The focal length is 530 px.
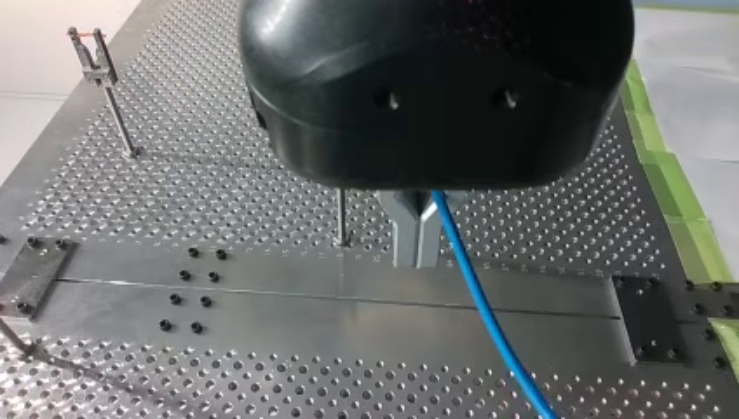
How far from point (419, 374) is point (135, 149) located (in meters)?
0.46

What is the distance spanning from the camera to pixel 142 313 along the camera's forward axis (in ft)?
1.72

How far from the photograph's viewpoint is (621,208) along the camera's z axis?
63.6 cm

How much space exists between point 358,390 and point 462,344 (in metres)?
0.11

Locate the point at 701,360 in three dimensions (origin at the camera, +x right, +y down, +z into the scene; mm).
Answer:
(313, 129, 509)

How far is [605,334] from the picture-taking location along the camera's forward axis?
0.52 metres

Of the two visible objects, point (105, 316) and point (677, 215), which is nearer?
point (105, 316)

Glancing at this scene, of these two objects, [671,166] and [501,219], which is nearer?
[501,219]

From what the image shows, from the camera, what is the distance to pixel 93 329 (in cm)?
51.2

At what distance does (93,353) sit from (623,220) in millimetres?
581

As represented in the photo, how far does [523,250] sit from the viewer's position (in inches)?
23.27

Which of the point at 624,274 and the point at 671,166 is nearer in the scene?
the point at 624,274

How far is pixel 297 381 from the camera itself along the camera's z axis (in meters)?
0.48

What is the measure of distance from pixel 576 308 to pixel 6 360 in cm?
54.8

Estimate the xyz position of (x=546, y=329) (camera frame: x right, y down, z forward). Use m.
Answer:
(0.169, 0.102, 0.525)

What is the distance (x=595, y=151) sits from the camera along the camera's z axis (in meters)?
0.71

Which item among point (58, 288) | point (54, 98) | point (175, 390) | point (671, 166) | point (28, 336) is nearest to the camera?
point (175, 390)

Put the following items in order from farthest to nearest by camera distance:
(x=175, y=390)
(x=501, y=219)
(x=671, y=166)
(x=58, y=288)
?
1. (x=671, y=166)
2. (x=501, y=219)
3. (x=58, y=288)
4. (x=175, y=390)

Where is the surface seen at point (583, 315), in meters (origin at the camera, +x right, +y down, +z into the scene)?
(0.210, 0.090, 0.536)

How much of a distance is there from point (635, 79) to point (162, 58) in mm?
732

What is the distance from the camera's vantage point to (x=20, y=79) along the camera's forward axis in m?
0.89

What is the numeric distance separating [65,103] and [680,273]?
32.02 inches

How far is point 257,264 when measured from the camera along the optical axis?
56.9 cm
